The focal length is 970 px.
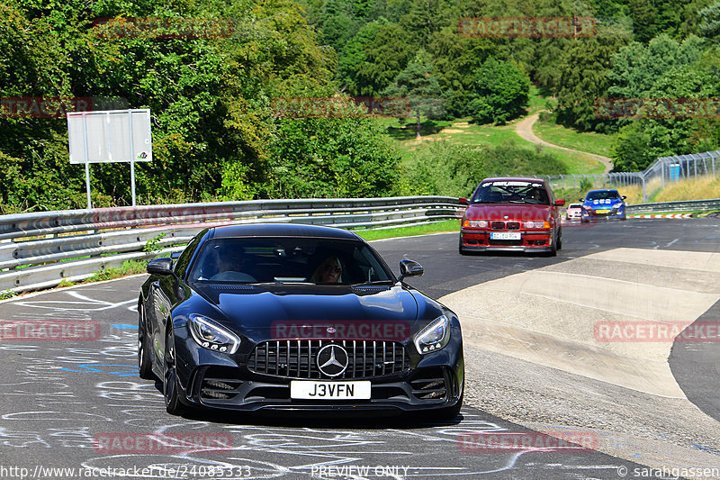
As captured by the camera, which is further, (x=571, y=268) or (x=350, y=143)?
(x=350, y=143)

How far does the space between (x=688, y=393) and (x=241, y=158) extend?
96.4 ft

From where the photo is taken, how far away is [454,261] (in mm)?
18969

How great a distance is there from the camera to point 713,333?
12.9 m

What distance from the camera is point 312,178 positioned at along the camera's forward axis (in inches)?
1857

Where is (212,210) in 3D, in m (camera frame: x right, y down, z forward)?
(-3.15, -0.64, 20.73)

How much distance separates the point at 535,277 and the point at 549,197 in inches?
190

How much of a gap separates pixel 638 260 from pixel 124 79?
739 inches

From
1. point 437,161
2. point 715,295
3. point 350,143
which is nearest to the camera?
point 715,295

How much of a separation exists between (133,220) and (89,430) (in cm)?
1212

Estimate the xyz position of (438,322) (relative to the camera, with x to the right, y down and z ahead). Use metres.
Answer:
(0.52, 0.55, 6.43)

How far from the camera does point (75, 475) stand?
15.5 feet

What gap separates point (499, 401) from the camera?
7.59 meters

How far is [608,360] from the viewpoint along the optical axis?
1121 centimetres

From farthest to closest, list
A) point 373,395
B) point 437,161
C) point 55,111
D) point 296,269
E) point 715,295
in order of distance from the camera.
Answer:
point 437,161 → point 55,111 → point 715,295 → point 296,269 → point 373,395

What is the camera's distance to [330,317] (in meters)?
6.14

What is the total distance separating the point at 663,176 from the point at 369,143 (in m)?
29.7

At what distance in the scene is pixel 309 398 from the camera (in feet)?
19.3

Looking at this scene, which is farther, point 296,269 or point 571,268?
point 571,268

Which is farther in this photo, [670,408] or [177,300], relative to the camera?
[670,408]

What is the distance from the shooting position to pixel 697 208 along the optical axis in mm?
56375

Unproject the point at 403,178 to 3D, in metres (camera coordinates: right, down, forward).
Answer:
(2.32, -3.25, 51.44)

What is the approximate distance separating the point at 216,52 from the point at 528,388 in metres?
27.2
